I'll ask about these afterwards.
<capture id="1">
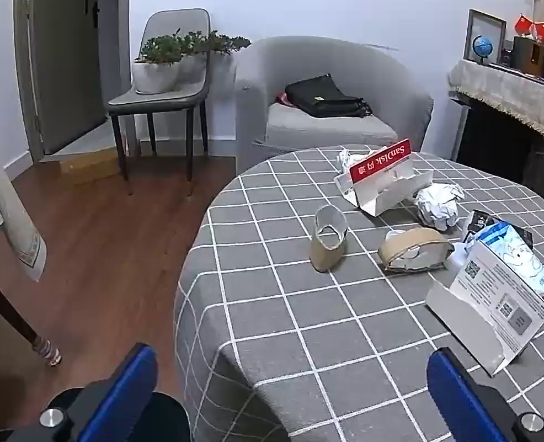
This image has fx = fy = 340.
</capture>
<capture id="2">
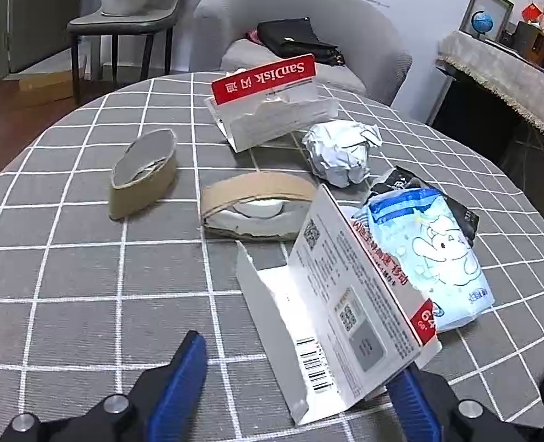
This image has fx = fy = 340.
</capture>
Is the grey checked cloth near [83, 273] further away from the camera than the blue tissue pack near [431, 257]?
Nope.
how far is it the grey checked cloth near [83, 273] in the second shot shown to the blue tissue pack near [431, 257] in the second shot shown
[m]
0.167
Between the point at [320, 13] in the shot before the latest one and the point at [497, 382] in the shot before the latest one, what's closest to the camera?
point at [497, 382] in the shot before the latest one
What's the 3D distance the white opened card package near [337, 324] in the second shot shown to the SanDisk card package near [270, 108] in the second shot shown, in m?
0.137
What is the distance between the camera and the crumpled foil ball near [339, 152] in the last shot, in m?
0.210
